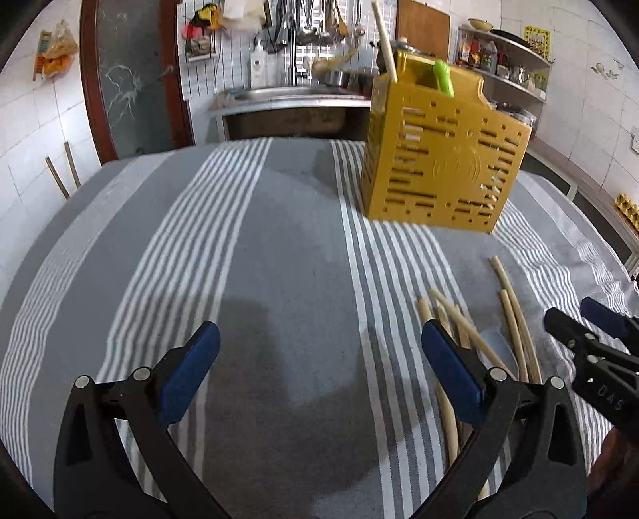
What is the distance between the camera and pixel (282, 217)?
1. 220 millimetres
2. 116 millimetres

1

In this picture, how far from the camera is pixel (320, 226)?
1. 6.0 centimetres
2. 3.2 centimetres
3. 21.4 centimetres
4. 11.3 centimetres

3

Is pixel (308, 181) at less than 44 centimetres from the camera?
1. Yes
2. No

1

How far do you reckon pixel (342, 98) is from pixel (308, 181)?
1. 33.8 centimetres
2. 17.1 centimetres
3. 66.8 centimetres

3

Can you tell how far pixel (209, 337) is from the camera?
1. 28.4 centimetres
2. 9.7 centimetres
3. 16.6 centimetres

2

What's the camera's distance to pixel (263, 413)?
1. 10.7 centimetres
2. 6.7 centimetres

1

